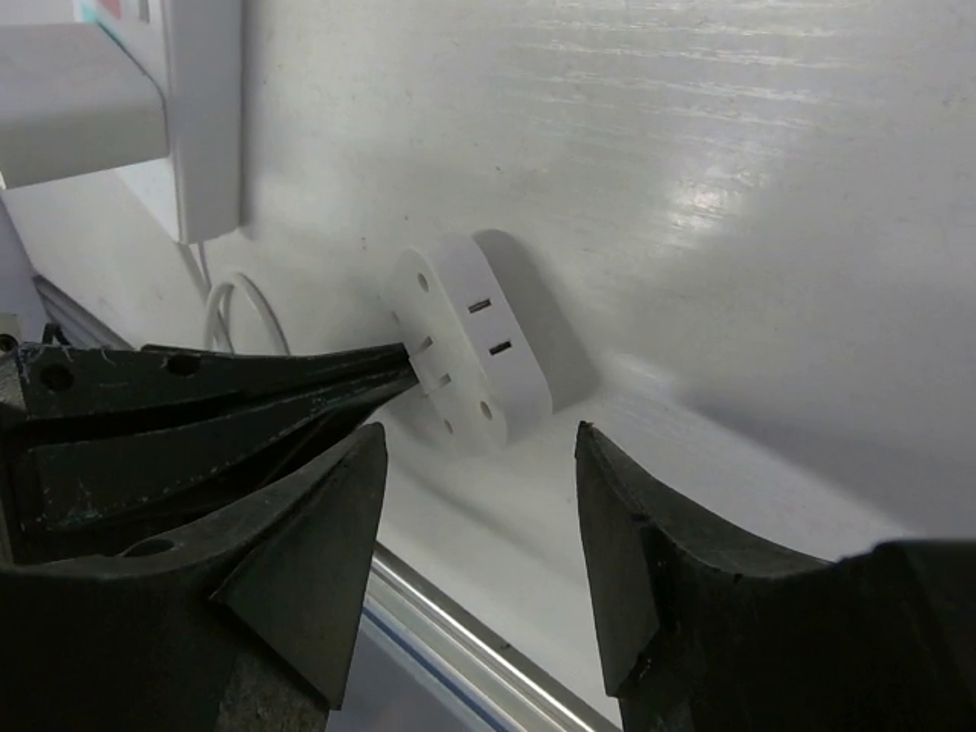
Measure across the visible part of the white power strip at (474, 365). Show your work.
Real size ≈ 5.9 cm
Endpoints: (417, 248), (511, 440)
Size in the image = √((511 − 417)² + (440 − 248)²) = 214 px
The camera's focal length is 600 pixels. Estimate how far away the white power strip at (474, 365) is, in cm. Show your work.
Depth = focal length × real size / size in the image = 600 × 5.9 / 214 = 16.5 cm
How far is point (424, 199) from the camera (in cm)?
19.2
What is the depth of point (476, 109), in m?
0.163
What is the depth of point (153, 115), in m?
0.219
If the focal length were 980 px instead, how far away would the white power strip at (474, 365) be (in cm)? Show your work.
Depth = focal length × real size / size in the image = 980 × 5.9 / 214 = 27.0 cm
